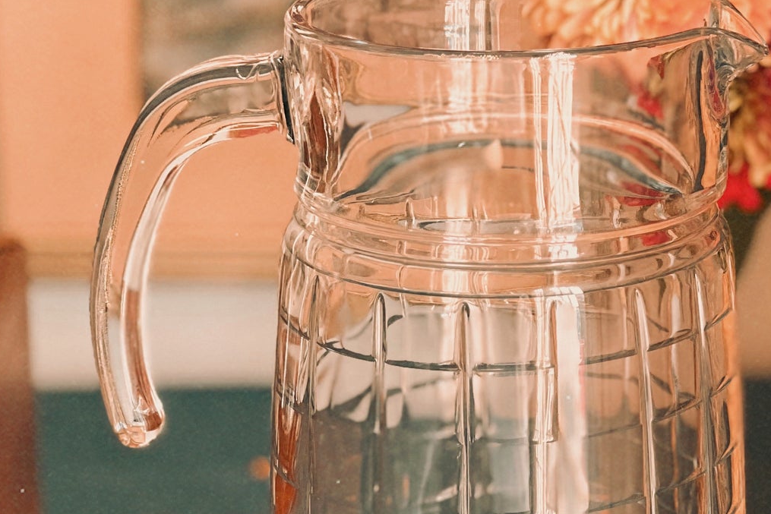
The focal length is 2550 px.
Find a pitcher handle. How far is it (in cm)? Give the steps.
Pixel: (144, 203)
Opposite edges: (112, 425), (220, 59)
Span in the image = sqrt((220 - 112)^2 + (425 - 59)^2) = 382 px
Real span ≈ 9.7 cm
Distance = focal length * real span / span in the image = 2550 * 9.7 / 382 = 64.8 cm
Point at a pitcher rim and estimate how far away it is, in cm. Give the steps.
Pixel: (515, 54)
Opposite edges: (286, 18), (765, 40)
Span in the image = sqrt((765 - 286)^2 + (40 - 18)^2) = 480 px
Real span ≈ 11.8 cm
Distance = focal length * real span / span in the image = 2550 * 11.8 / 480 = 62.7 cm
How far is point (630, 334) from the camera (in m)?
0.650
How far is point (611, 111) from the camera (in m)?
0.698
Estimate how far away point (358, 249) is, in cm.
63.9
